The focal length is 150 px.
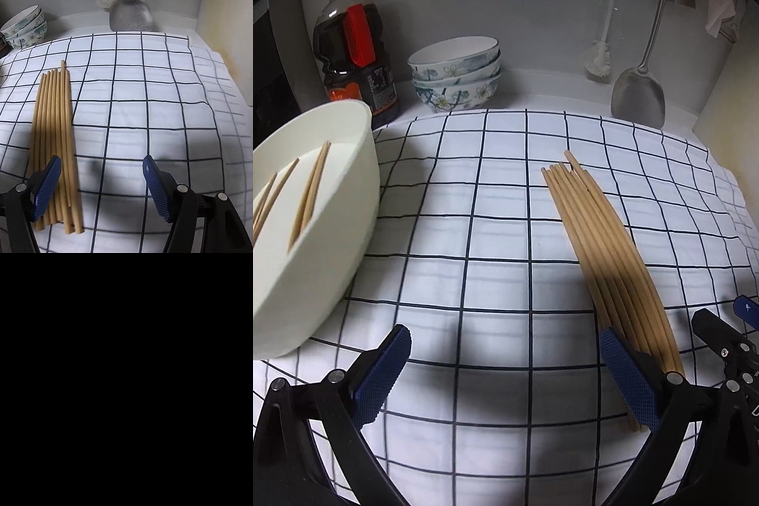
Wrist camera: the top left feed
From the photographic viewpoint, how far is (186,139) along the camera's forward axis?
0.549ft

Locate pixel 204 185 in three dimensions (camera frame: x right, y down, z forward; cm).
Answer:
(8.9, 6.4, 14.0)

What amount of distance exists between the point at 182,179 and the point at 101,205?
0.088 metres

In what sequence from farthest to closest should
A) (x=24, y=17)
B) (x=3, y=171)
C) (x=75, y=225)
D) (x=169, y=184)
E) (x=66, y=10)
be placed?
(x=66, y=10), (x=24, y=17), (x=3, y=171), (x=75, y=225), (x=169, y=184)

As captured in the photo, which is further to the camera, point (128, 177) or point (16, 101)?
point (16, 101)

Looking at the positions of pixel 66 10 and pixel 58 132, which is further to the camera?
pixel 66 10

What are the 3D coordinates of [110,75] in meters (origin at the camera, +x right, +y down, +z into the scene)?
(-0.024, -0.078, 0.219)

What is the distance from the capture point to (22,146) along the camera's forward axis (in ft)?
0.522

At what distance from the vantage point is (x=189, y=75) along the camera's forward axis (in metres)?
0.222

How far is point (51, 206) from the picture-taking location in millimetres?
124

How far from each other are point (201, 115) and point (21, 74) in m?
0.324

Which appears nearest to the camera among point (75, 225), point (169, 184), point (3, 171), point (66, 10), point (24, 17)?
point (169, 184)

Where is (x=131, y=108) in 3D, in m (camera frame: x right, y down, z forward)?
(0.006, -0.023, 0.189)

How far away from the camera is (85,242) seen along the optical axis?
110mm

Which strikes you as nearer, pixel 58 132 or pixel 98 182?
pixel 98 182

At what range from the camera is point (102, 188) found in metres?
0.142

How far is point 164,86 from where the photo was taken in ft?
0.678

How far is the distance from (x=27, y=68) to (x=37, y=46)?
6.3 centimetres

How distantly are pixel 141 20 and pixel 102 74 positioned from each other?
0.156 meters

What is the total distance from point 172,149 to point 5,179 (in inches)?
8.23

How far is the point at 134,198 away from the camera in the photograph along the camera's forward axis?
0.449 ft

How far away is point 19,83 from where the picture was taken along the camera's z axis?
21.9 cm

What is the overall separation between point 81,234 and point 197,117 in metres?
0.190
